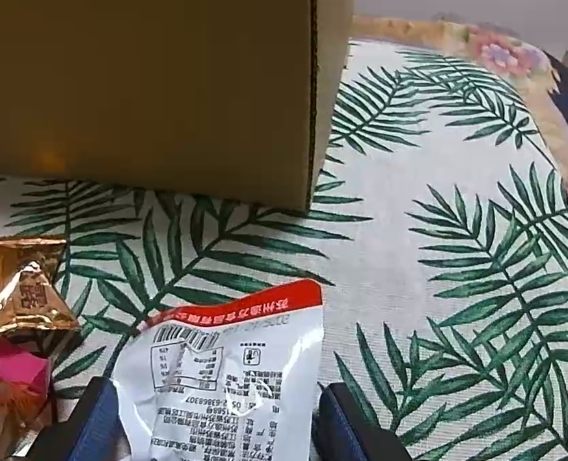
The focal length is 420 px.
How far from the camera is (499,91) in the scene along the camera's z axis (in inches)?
10.92

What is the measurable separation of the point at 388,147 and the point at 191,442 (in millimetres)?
176

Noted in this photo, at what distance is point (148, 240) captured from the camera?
174 millimetres

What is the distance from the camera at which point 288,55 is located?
12.9 centimetres

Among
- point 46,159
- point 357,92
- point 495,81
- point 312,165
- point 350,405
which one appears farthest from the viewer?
point 495,81

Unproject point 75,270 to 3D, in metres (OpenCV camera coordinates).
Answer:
(-0.088, 0.016, 0.163)

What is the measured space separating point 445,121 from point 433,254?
112 mm

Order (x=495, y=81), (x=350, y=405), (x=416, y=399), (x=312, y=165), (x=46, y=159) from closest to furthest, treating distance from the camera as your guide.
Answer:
(x=350, y=405)
(x=416, y=399)
(x=312, y=165)
(x=46, y=159)
(x=495, y=81)

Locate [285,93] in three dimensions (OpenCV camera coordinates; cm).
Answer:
(0.1, -4.7, 14.1)

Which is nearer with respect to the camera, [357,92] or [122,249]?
[122,249]

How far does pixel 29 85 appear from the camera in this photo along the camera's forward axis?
0.505 ft

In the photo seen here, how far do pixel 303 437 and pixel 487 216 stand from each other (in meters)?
0.139

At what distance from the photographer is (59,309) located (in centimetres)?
13.7

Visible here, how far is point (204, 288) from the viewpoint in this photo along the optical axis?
0.158 metres

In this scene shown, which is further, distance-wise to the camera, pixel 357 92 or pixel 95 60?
pixel 357 92

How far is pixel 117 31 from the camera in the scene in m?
0.129

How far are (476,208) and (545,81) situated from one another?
1.021m

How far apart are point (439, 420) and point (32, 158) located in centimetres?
22.4

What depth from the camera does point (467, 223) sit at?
18.4 centimetres

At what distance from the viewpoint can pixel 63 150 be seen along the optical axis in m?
0.186

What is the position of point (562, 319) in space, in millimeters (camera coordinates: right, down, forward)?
(121, 33, 149)

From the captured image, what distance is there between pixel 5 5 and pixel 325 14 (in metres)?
0.122

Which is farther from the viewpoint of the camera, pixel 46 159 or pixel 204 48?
pixel 46 159
